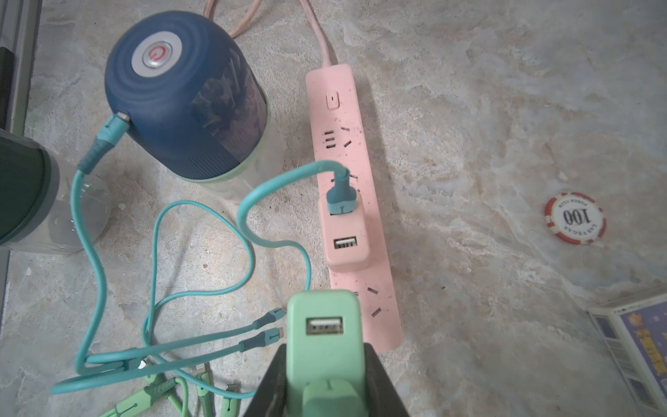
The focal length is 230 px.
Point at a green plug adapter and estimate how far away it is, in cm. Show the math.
Location: (325, 337)
Edge pixels: (286, 354), (363, 353)
Size in the image = sqrt((363 - 286)**2 + (354 - 353)**2) = 77 px
Real size ~ 2.4 cm
Depth = focal length * real size / size in the image = 230 * 2.4 / 77 = 7.2 cm
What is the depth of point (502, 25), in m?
0.246
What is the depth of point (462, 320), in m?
0.182
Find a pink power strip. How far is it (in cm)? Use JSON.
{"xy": [339, 141], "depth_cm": 20.2}
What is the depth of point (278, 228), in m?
0.220
